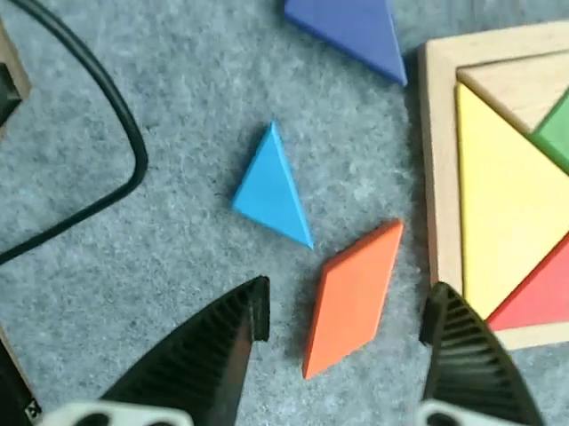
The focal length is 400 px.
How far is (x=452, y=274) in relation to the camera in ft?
0.505

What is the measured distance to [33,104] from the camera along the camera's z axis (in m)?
0.139

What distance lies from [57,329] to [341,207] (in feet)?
0.411

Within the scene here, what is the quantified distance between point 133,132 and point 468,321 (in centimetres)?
10.9

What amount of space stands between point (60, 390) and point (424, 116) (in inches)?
7.29

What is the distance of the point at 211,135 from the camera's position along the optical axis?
0.473ft

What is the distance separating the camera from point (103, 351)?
0.549ft

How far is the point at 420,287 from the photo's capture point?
16.5 cm

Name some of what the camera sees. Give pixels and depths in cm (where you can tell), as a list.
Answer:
- square wooden tray [437, 160]: 14.1 cm
- purple triangle [351, 27]: 12.8 cm
- yellow triangle [498, 204]: 14.6 cm
- orange parallelogram [351, 297]: 15.5 cm
- black cable [133, 138]
- light blue triangle [271, 190]: 14.1 cm

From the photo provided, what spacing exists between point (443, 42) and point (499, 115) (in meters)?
0.032

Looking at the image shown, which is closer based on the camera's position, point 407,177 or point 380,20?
point 380,20

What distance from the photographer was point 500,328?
16.1 centimetres

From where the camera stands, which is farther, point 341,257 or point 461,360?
point 341,257

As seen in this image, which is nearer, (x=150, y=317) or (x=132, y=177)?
(x=132, y=177)

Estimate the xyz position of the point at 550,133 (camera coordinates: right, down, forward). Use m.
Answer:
(0.088, -0.028, 0.138)

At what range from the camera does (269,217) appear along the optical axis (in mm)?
144

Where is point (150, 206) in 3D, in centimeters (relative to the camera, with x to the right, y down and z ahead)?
(-5.5, -0.3, 15.1)

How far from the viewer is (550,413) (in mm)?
186
